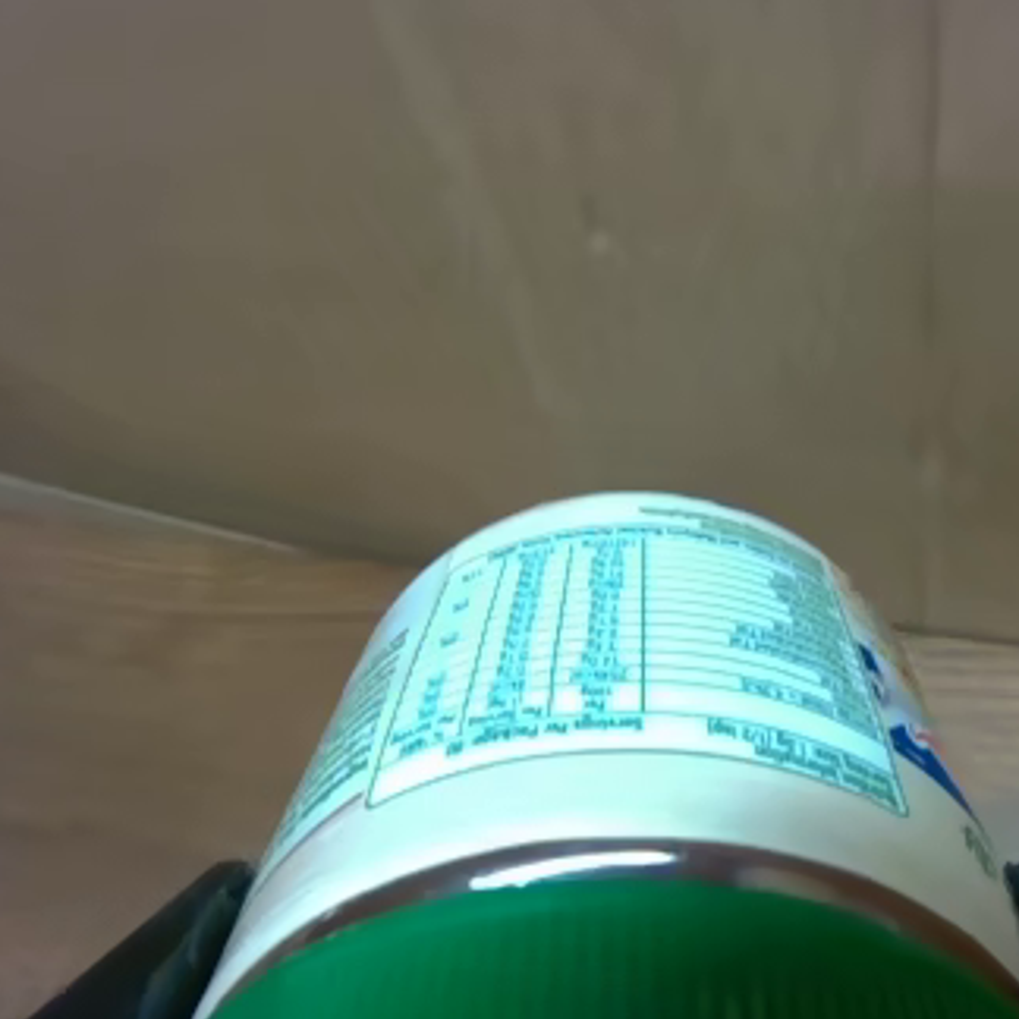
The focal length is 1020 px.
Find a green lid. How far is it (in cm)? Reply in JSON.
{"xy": [589, 995], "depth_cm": 5.7}
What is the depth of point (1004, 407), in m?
0.329
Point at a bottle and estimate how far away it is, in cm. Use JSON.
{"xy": [630, 901], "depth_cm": 6.2}
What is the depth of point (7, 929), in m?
0.474
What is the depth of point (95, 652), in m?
0.561
